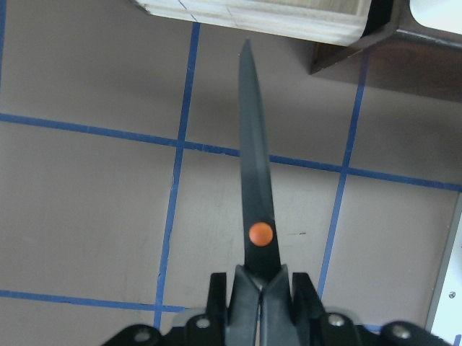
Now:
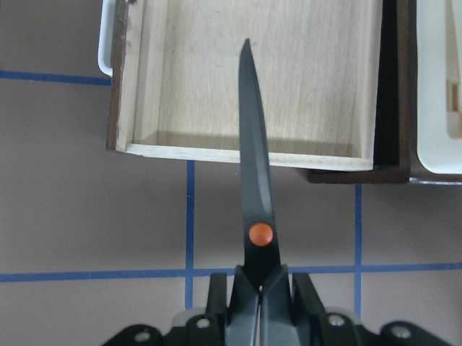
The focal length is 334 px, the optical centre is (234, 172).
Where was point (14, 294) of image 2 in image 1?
[17, 136]
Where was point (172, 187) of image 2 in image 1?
[173, 58]
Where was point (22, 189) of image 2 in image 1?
[30, 37]
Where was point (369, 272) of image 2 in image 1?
[355, 176]
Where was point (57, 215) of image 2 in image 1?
[61, 67]
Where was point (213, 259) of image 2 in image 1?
[204, 136]
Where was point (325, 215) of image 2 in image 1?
[321, 112]
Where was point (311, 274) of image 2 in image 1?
[297, 167]
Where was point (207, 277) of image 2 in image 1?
[197, 152]
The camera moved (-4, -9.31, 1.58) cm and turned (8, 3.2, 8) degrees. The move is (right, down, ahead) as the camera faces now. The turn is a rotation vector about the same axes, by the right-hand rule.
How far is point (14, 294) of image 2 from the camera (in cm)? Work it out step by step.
In image 1: (17, 136)
Lens distortion: small
Without the rotation = (17, 136) rotated by (-8, -3.2, -8) degrees = (-11, 215)
Parallax in y = 215 - 294 = -79 px
Pixels from centre = 215 - 172 = 43 px
Depth = (focal length × move down - pixels from centre × move ahead) / parallax = (334 × (-9.31) - 43 × 1.58) / (-79) = (-3109.54 - 67.94) / (-79) = -3177.48 / (-79) = 40.2 cm
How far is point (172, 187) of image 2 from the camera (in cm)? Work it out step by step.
In image 1: (173, 58)
Lens distortion: small
Without the rotation = (173, 58) rotated by (-8, -3.2, -8) degrees = (144, 117)
Parallax in y = 117 - 187 = -70 px
Pixels from centre = 117 - 172 = -55 px
Depth = (focal length × move down - pixels from centre × move ahead) / parallax = (334 × (-9.31) - (-55) × 1.58) / (-70) = (-3109.54 - (-86.9)) / (-70) = -3022.64 / (-70) = 43.2 cm
